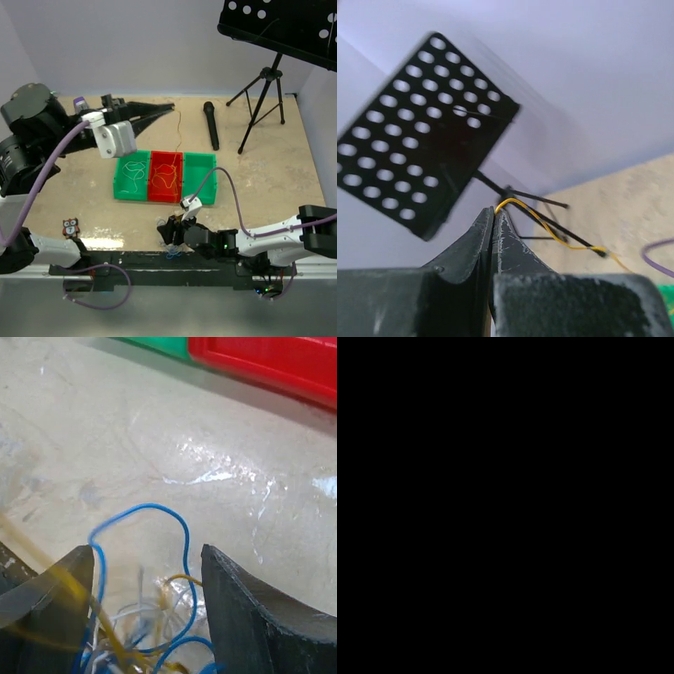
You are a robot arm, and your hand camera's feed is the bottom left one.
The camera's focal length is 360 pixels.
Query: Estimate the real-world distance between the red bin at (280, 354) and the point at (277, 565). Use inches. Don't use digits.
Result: Four inches.
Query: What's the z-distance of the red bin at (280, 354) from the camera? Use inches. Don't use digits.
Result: Seven inches.
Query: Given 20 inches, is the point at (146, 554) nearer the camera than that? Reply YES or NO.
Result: YES.
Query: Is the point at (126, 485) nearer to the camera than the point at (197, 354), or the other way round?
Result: The point at (197, 354).
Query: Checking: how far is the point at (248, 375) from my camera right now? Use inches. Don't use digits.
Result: Eight inches.
